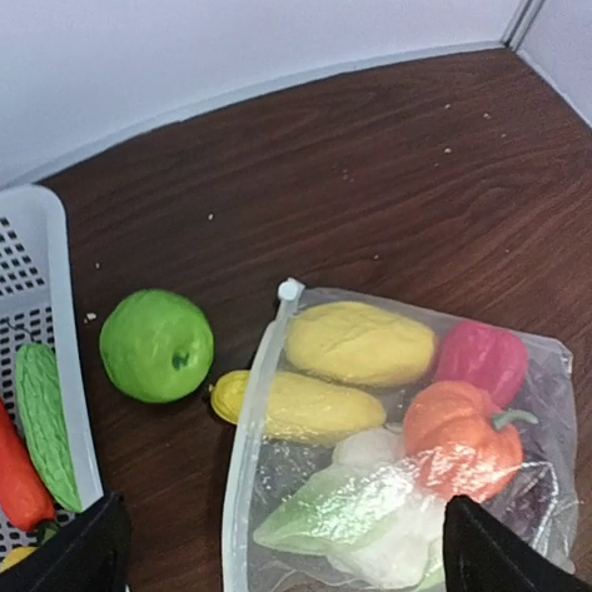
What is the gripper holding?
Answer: Nothing, it looks empty
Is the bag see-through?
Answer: Yes, it's clear
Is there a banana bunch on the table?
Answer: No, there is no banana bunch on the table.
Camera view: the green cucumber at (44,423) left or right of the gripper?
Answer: Left
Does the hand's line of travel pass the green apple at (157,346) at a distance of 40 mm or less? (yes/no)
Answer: No
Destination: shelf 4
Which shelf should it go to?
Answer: Shelf 4
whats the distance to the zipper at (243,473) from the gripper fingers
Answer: Around 115 mm
